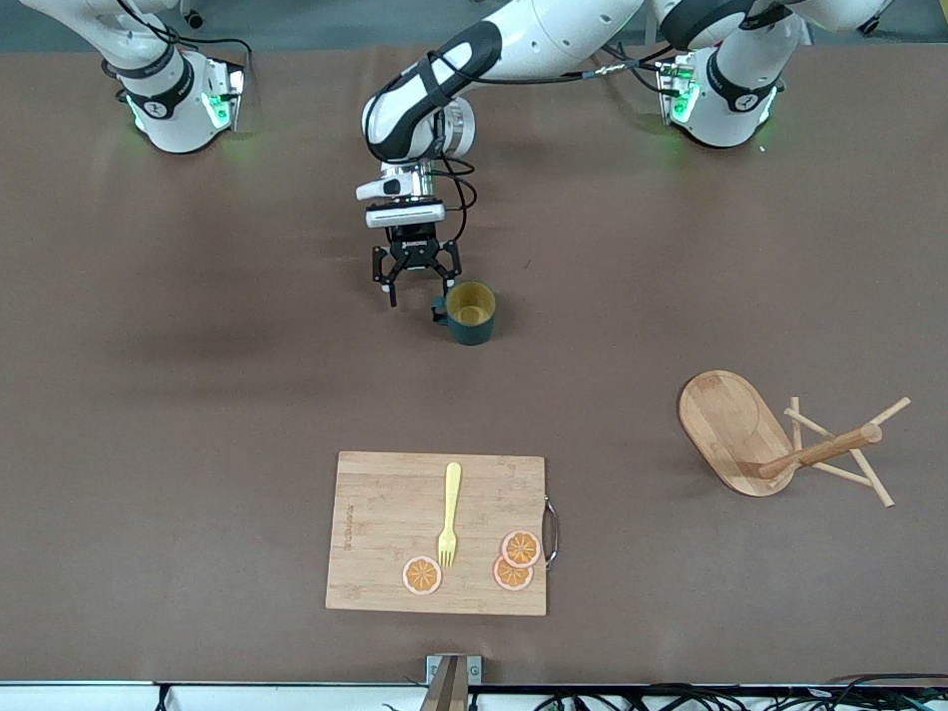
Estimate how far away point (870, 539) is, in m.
1.02
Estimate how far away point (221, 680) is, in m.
0.96
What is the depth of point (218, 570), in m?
1.02
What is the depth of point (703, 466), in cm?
105.5
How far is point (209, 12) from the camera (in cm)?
247.8
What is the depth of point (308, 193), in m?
1.25
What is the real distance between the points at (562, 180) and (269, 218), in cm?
55.9
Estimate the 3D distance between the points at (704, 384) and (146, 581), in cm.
94.0
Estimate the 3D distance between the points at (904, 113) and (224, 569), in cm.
150.2
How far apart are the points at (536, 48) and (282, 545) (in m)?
0.80
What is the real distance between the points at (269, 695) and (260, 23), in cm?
232.8
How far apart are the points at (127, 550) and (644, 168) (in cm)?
112.1
